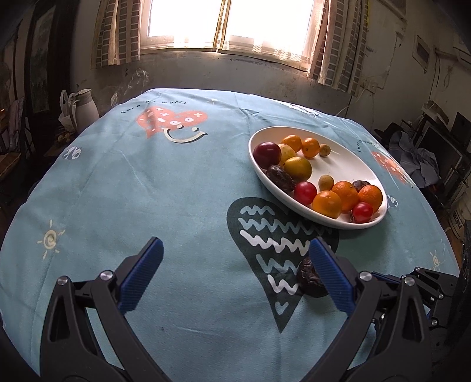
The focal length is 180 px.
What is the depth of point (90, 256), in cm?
12.6
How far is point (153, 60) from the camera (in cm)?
79.5
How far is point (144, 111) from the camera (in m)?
0.35
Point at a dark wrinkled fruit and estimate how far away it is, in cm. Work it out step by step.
Pixel: (275, 173)
Endpoints: (269, 167), (292, 190)
Size in pixels = sqrt((292 - 269)^2 + (190 - 167)^2) = 33 px
Physical size: about 4.1 cm
Depth = focal length * physical size / size in pixels = 180 * 4.1 / 33 = 22.4 cm
